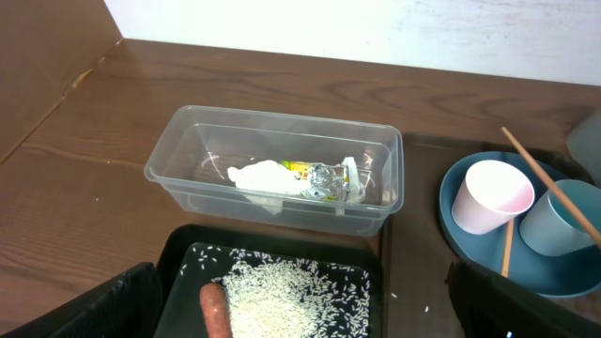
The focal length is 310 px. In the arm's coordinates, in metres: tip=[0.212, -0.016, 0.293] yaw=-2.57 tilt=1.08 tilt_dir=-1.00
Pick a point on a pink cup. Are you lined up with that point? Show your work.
Pink cup: pixel (495, 195)
Going straight down, the gripper lands: below the image
Error right in the image ≈ 0.248 m
Error up in the image ≈ 0.172 m
Image right, in the arm's axes = (cos(yaw), sin(yaw)) = (cos(-2.57), sin(-2.57)) = (-0.841, -0.541)
Image up, in the arm's axes = (-sin(yaw), cos(yaw)) = (0.541, -0.841)
Move = error right · image right + error up · image up = 0.248 · (-0.841, -0.541) + 0.172 · (0.541, -0.841) = (-0.116, -0.279) m
Target = tip + move = (0.212, -0.016) + (-0.116, -0.279) = (0.096, -0.295) m
Length of the move = √((-0.116)² + (-0.279)²) = 0.302 m
Lined up (within 0.02 m)? 0.302 ≥ 0.02, so no
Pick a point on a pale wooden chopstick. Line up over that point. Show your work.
Pale wooden chopstick: pixel (585, 223)
Going straight down, the gripper lands: below the image
Error right in the image ≈ 0.307 m
Error up in the image ≈ 0.117 m
Image right, in the arm's axes = (cos(yaw), sin(yaw)) = (cos(-2.57), sin(-2.57)) = (-0.841, -0.541)
Image up, in the arm's axes = (-sin(yaw), cos(yaw)) = (0.541, -0.841)
Move = error right · image right + error up · image up = 0.307 · (-0.841, -0.541) + 0.117 · (0.541, -0.841) = (-0.195, -0.264) m
Target = tip + move = (0.212, -0.016) + (-0.195, -0.264) = (0.017, -0.280) m
Length of the move = √((-0.195)² + (-0.264)²) = 0.328 m
Lined up to begin with (within 0.02 m)? 0.328 ≥ 0.02, so no
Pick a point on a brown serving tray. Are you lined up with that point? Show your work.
Brown serving tray: pixel (418, 254)
Going straight down, the gripper lands: below the image
Error right in the image ≈ 0.156 m
Error up in the image ≈ 0.117 m
Image right, in the arm's axes = (cos(yaw), sin(yaw)) = (cos(-2.57), sin(-2.57)) = (-0.841, -0.541)
Image up, in the arm's axes = (-sin(yaw), cos(yaw)) = (0.541, -0.841)
Move = error right · image right + error up · image up = 0.156 · (-0.841, -0.541) + 0.117 · (0.541, -0.841) = (-0.068, -0.183) m
Target = tip + move = (0.212, -0.016) + (-0.068, -0.183) = (0.144, -0.199) m
Length of the move = √((-0.068)² + (-0.183)²) = 0.195 m
Lined up (within 0.02 m)? 0.195 ≥ 0.02, so no
